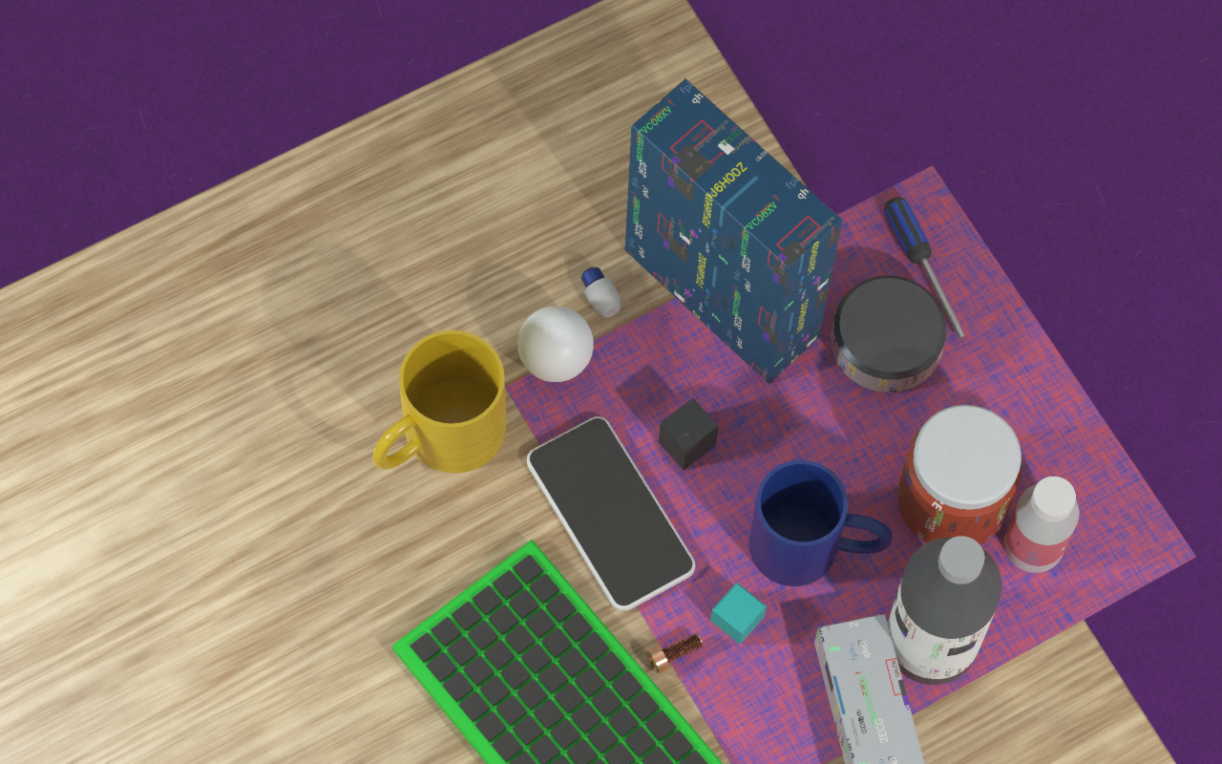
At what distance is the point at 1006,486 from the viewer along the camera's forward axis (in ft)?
7.274

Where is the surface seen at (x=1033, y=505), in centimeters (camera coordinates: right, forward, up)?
(30.1, 221.6, -8.8)

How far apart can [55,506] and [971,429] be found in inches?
26.59

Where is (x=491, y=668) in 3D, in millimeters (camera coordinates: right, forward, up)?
(-86, 2244, -206)

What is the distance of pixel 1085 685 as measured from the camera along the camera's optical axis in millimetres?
2265

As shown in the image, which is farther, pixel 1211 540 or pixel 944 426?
pixel 1211 540

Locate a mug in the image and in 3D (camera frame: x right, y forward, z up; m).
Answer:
(806,524), at (0.144, 2.303, -0.106)

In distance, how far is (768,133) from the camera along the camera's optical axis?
2.432 metres

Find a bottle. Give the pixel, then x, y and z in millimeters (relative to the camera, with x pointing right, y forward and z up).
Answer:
(943, 609), at (228, 2134, -156)

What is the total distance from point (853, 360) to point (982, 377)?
10.6 cm

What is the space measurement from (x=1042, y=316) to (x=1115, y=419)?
135 millimetres

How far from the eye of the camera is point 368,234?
2.392 meters

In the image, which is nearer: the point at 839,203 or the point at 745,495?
the point at 745,495

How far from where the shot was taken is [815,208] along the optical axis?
217.3cm

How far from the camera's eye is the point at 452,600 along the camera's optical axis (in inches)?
89.25

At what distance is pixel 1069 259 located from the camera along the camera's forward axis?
3.292m

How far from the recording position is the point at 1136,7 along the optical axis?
11.186 feet

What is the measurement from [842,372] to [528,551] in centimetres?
27.9

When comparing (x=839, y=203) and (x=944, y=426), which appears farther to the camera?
(x=839, y=203)
